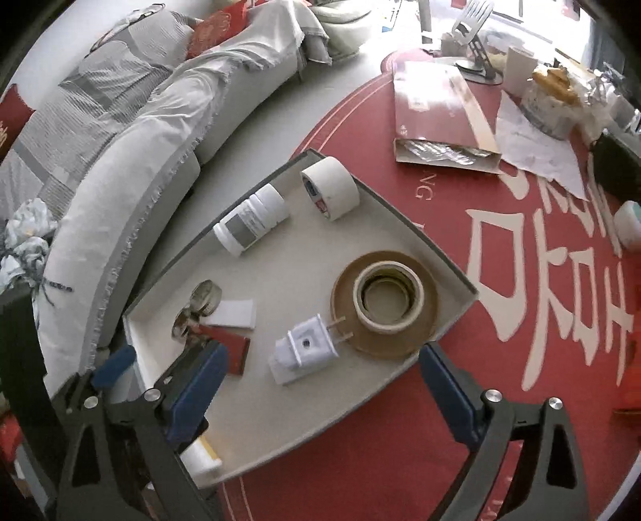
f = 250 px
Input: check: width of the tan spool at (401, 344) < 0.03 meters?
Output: Nope.
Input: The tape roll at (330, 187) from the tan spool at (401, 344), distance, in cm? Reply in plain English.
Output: The distance of the tape roll at (330, 187) from the tan spool at (401, 344) is about 13.1 centimeters.
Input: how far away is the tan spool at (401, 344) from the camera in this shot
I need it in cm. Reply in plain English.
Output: Relative to the camera, the tan spool at (401, 344) sits at a depth of 16.6 centimeters.
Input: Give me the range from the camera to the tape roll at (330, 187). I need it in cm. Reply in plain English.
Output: The tape roll at (330, 187) has a depth from the camera of 18.7 centimeters.
